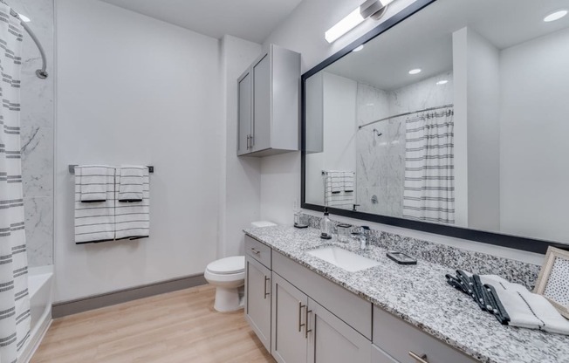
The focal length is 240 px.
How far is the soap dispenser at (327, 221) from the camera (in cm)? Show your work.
Edges: (326, 207), (326, 239)
Actual size ≈ 22.8 cm
Size in the image = 239 − 207 = 32 px
Depth = focal length × actual size / size in the image = 240 × 22.8 / 32 = 171.0 cm
